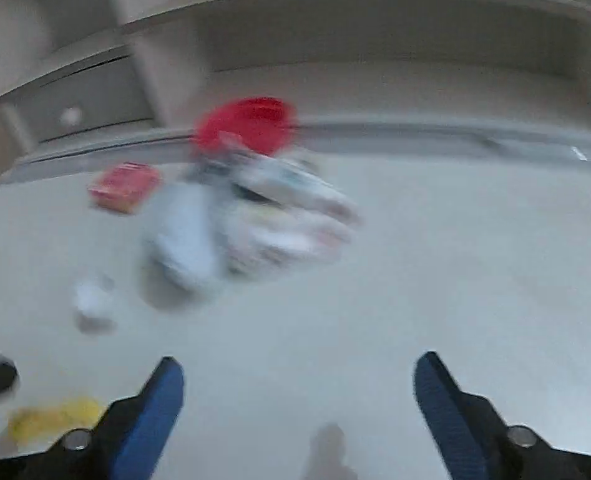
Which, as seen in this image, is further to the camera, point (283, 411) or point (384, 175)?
point (384, 175)

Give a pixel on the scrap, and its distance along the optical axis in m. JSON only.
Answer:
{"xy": [95, 303], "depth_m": 0.234}

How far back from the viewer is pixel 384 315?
0.20 metres

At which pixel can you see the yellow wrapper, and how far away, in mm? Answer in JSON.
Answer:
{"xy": [48, 419], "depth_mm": 167}

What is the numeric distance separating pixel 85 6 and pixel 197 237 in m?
0.47

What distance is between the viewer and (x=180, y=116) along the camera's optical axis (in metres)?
0.39

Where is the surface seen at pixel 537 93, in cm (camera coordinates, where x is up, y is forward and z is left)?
(16.9, 34.3, -26.6)

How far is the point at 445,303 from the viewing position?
194 mm

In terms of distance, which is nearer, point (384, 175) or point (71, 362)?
point (71, 362)

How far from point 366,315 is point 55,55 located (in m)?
0.54

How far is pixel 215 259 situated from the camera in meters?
0.21

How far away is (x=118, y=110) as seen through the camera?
0.40 meters

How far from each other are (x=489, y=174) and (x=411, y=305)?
0.442 ft

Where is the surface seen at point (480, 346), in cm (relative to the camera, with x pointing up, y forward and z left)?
(-5.3, 17.3, -9.4)

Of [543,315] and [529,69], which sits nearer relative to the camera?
[543,315]

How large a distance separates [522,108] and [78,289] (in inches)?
16.56

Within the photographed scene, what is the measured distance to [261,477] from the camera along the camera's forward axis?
147 mm

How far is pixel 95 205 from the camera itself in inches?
12.46

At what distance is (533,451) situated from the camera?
61mm
